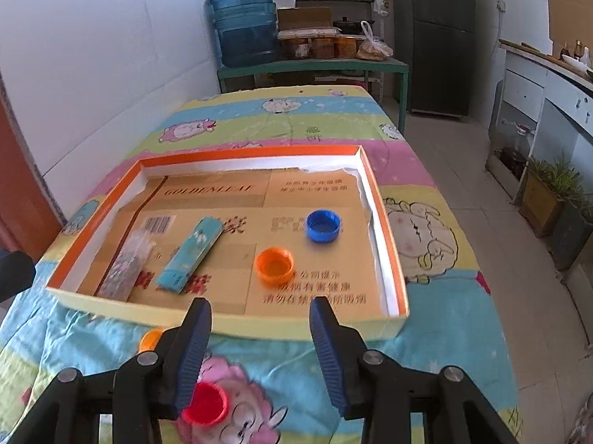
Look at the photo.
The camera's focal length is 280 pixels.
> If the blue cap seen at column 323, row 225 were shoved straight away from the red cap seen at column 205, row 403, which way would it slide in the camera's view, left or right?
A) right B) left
A
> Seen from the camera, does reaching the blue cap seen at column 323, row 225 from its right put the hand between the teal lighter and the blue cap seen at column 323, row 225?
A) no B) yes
A
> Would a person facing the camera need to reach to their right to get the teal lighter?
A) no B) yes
B
